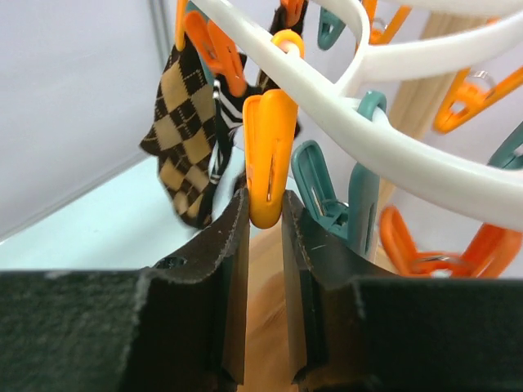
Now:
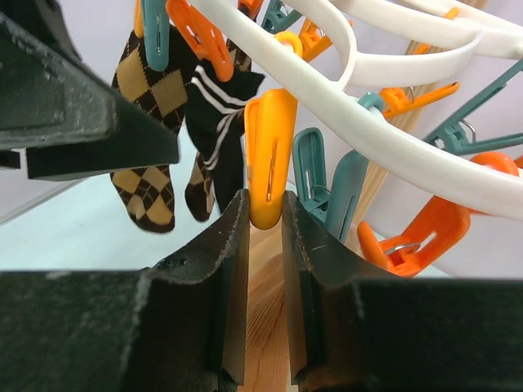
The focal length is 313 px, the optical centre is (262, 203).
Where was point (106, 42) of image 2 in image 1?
[112, 43]
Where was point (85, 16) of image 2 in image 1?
[90, 17]
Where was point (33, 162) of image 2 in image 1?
moved
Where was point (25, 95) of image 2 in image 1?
out of view
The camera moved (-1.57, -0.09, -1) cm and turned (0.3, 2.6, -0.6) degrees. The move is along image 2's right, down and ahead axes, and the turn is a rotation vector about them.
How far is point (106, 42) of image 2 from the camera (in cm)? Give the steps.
In image 1: (112, 43)
Lens distortion: too large to triangulate
Depth by eye: about 65.9 cm
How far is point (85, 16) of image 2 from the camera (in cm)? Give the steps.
In image 1: (90, 17)
Lens distortion: too large to triangulate
Depth by eye: about 60.6 cm
